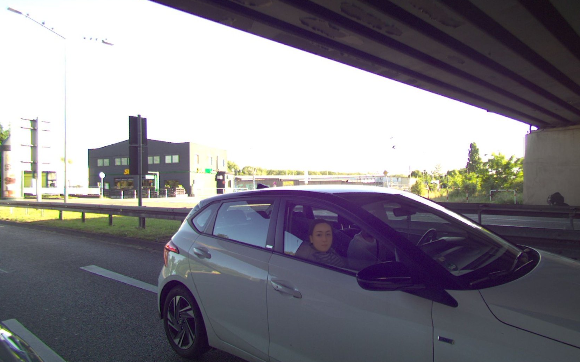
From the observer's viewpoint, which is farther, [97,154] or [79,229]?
[97,154]

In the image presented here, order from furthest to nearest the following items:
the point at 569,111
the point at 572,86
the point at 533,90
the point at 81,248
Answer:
the point at 569,111
the point at 572,86
the point at 533,90
the point at 81,248

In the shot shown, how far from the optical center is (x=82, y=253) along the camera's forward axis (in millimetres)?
7961

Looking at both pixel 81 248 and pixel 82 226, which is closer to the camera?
pixel 81 248

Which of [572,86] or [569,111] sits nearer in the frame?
[572,86]

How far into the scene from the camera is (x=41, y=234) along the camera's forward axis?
11.7m

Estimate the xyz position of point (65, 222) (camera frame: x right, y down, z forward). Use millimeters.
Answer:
(-8684, 1547, 13799)

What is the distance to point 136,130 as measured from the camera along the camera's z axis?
441 inches

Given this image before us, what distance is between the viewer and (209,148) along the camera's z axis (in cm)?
5306

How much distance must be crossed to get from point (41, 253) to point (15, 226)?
303 inches

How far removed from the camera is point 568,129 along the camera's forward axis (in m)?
19.8

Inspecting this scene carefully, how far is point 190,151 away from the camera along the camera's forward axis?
159ft

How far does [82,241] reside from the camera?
387 inches

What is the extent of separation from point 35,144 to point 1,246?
15093 millimetres

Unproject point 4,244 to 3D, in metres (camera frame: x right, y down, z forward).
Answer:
(-7.78, 1.67, 9.75)

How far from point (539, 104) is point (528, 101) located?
130 cm

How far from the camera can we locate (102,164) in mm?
53258

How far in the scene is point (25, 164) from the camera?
69.0ft

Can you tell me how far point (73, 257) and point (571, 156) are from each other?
24189 mm

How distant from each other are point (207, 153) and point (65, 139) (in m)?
33.2

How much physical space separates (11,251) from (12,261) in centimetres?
157

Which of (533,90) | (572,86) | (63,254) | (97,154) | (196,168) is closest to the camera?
(63,254)

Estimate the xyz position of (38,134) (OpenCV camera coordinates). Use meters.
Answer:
(-15.08, -2.74, 21.38)
